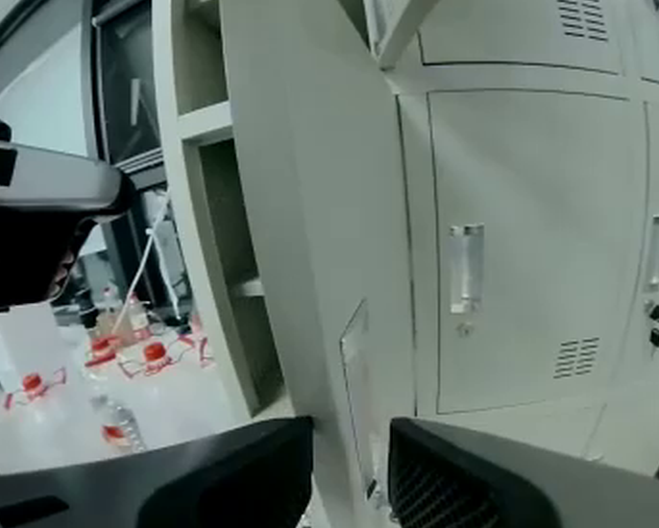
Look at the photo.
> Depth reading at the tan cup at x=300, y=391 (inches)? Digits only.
Tan cup not found
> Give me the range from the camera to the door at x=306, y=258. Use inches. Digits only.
3.7
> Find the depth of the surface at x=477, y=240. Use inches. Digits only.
11.8
